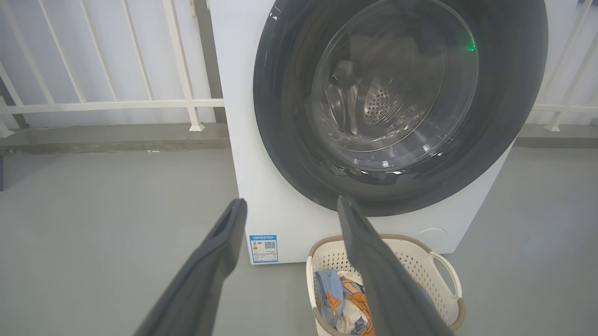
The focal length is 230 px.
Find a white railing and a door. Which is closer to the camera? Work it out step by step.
White railing: at (108, 105), depth ≈ 113.5 cm
Door: at (289, 154), depth ≈ 41.7 cm
Comparison: 41.7 < 113.5
Answer: door
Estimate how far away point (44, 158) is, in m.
1.168
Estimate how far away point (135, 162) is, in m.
1.158
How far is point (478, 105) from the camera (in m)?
0.404
